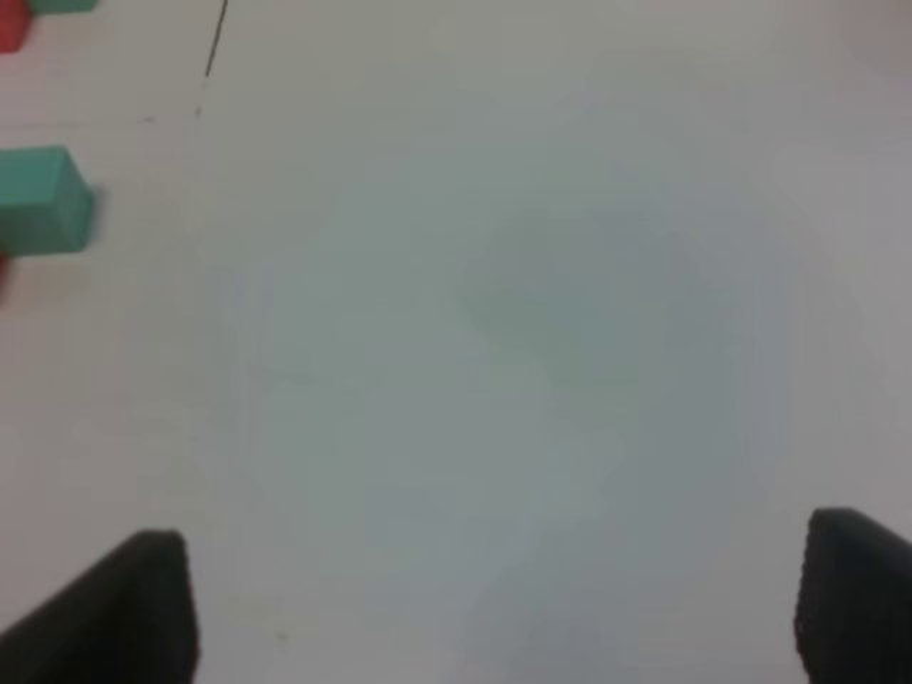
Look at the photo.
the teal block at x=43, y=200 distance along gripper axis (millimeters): 340
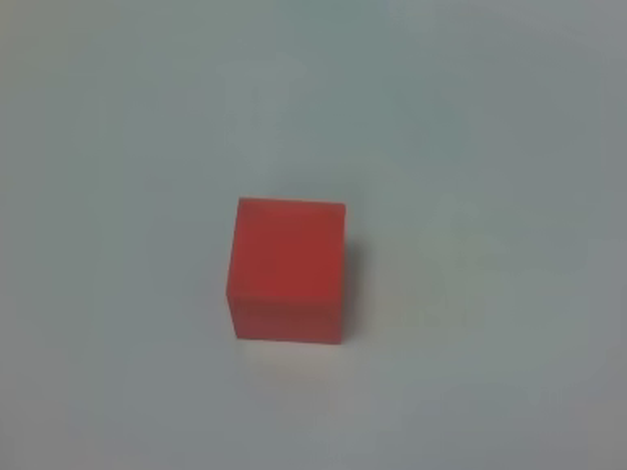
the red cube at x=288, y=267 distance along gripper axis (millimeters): 213
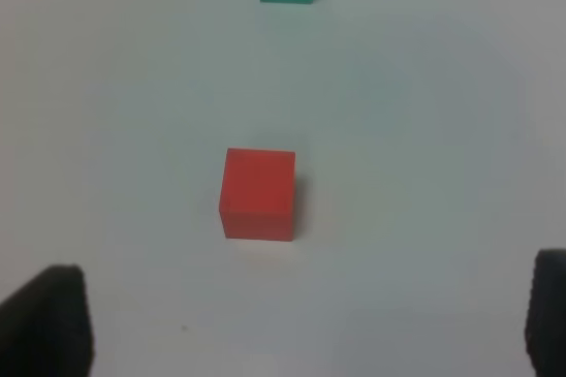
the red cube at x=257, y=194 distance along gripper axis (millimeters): 212
